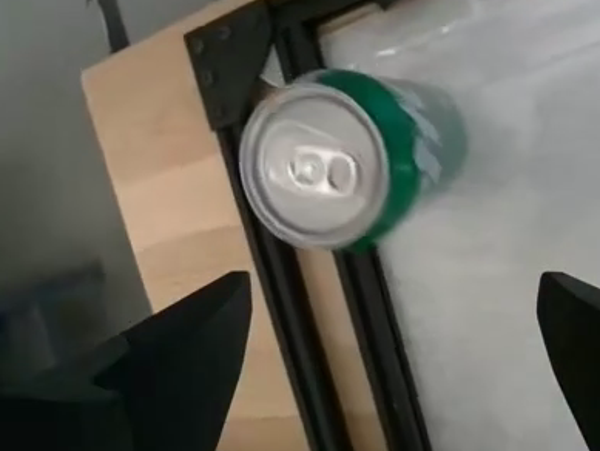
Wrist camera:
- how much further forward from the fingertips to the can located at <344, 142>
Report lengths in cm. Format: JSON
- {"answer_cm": 7.0}
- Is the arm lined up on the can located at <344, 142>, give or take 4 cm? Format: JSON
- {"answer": true}
